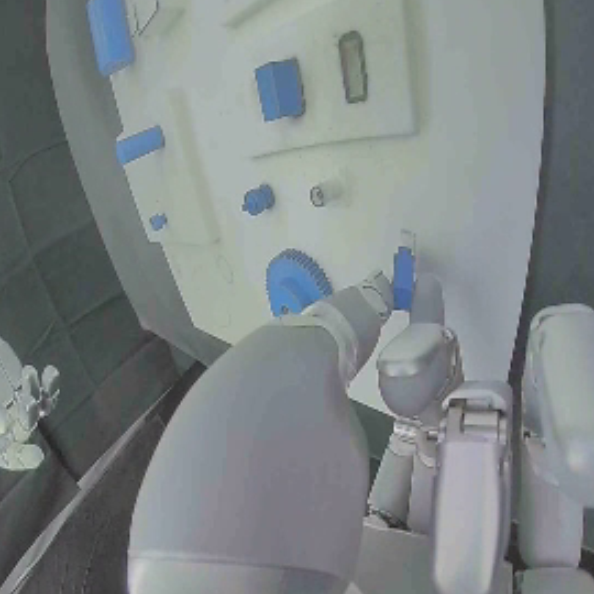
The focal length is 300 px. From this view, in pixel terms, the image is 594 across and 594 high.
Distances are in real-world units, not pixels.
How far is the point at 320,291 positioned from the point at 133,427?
132.3 centimetres

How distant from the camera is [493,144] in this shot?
9.7 centimetres

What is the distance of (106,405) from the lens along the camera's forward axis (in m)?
1.12

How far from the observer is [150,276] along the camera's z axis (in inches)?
19.10

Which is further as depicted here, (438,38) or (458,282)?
(458,282)

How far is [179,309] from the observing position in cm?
44.9

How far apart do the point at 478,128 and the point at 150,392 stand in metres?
1.46

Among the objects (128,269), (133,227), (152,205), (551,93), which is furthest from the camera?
(128,269)

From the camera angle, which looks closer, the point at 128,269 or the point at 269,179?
the point at 269,179

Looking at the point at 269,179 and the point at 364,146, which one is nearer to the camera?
the point at 364,146

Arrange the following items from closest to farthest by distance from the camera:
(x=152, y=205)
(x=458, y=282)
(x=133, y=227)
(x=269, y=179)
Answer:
(x=458, y=282) < (x=269, y=179) < (x=152, y=205) < (x=133, y=227)

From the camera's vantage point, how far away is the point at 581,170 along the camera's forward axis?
80 millimetres

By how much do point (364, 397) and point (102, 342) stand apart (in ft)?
4.05

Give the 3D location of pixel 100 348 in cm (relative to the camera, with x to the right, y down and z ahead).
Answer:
(-81.6, 13.8, 110.2)

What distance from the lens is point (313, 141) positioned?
0.15 m

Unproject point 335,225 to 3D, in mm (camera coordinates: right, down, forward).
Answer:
(22, -34, 174)

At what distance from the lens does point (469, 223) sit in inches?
4.65

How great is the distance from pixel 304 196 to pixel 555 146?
134 mm

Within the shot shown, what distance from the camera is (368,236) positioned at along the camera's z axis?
0.529 feet

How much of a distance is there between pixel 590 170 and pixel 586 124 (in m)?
0.01

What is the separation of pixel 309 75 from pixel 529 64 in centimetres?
9.7

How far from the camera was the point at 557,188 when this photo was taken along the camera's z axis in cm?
9.1

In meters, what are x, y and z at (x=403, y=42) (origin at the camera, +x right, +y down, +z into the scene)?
(0.038, -0.084, 0.102)
